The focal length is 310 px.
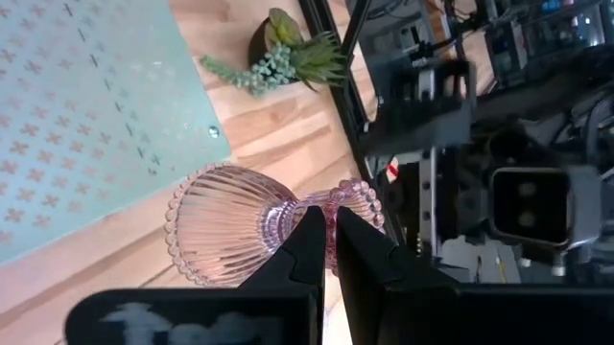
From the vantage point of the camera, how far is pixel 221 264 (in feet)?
0.437

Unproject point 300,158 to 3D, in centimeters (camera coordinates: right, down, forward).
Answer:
(-0.7, -2.0, 53.7)

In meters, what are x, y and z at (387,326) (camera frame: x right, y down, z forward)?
(0.016, 0.030, 0.061)

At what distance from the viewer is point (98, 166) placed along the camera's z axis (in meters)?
0.190

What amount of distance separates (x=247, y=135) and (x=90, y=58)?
0.875ft

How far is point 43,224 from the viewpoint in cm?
16.7

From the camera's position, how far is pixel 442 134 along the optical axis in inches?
7.17

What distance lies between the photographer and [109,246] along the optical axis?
306mm

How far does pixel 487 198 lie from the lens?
206 mm

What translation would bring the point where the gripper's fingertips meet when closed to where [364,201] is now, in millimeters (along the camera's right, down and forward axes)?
(14, -6, 18)

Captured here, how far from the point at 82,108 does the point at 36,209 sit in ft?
0.208

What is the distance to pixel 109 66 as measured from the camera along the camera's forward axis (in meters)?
0.204

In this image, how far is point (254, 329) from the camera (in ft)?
0.114

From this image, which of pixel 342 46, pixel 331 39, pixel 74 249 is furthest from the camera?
pixel 342 46

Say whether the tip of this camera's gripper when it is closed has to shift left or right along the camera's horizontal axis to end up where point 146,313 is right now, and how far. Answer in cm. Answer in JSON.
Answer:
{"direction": "left", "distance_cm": 2.8}

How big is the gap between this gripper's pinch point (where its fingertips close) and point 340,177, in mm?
508

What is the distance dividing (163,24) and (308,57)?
0.236 meters

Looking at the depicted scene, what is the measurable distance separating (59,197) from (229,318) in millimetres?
190

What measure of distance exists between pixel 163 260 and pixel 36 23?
245 millimetres

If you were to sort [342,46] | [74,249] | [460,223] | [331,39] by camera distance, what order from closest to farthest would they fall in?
[460,223] → [74,249] → [331,39] → [342,46]

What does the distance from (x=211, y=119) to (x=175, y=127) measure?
0.034 m

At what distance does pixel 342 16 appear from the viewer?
2.358 feet

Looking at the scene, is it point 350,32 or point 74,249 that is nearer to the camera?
point 74,249

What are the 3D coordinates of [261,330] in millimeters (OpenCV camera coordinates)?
(-5, 18, 35)

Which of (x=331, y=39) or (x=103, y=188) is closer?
(x=103, y=188)

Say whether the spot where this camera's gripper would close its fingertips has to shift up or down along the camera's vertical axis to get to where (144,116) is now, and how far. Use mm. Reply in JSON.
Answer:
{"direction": "up", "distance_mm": 56}

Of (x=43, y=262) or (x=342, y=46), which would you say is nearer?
(x=43, y=262)
